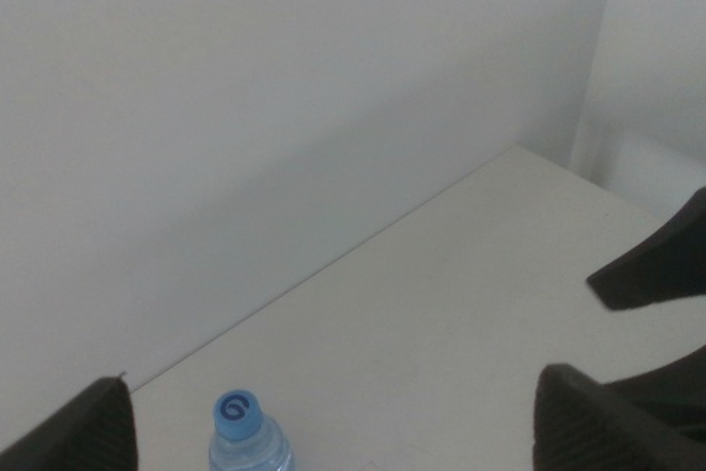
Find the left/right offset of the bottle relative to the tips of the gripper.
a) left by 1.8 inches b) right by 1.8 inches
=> a
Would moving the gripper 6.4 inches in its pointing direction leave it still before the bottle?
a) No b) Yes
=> b
